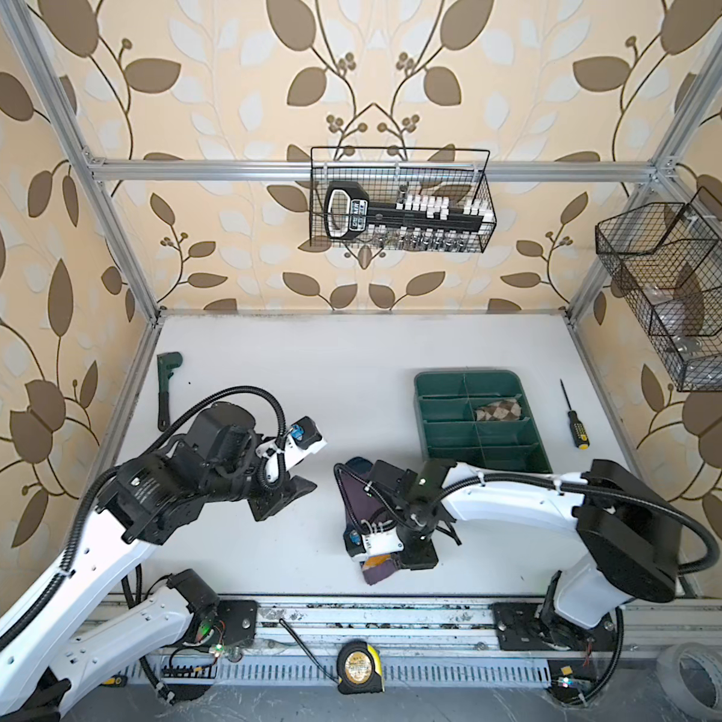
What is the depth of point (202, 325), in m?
1.23
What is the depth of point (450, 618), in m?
0.76
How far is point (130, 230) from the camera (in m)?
1.07
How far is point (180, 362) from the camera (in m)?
1.11
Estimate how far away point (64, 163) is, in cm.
89.4
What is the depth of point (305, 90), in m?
0.83
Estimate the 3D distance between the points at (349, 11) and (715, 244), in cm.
73.6
